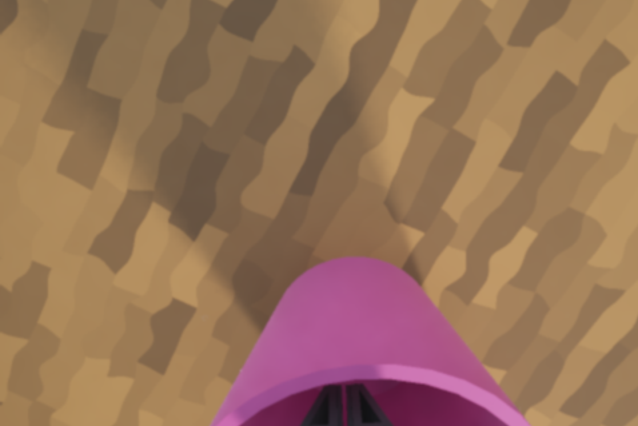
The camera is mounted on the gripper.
1. Tell me how far the end effector's fingertips are from point column 603, row 247. Use inches. A rough figure will do.
~4 inches.
2. Left or right: where is point column 634, row 139 relative to the jaws?
Right.
3. In the tool frame, what's the up-or-down component of the offset to point column 634, row 139 from the tool axis? Use inches. A rough figure will do.
2 inches up.
4. The cup is how far from the camera? Use inches. A rough figure will do.
~4 inches.
5. Does point column 551, row 313 lie on the left-hand or right-hand side of the gripper?
Right.
6. In the image seen by the wrist camera, must the arm shift upward or downward to aim at the cup?
Up.
